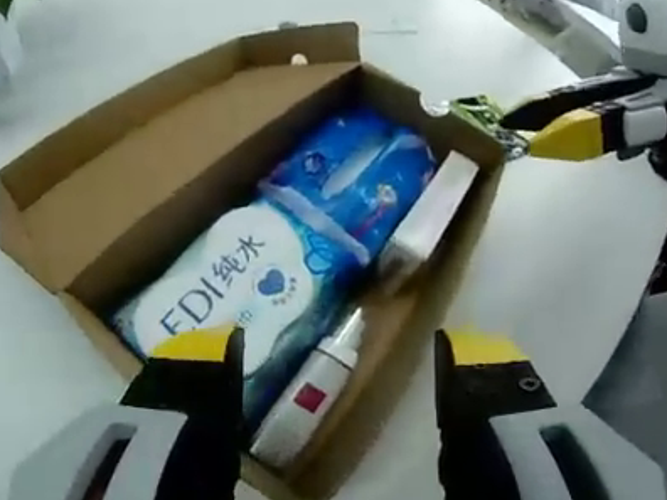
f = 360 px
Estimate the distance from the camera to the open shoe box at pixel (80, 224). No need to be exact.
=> about 17 cm
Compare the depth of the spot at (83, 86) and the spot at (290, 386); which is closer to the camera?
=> the spot at (290, 386)
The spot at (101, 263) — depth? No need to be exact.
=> about 15 cm
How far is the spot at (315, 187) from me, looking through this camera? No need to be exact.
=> about 24 cm
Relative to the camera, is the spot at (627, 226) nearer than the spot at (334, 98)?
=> no
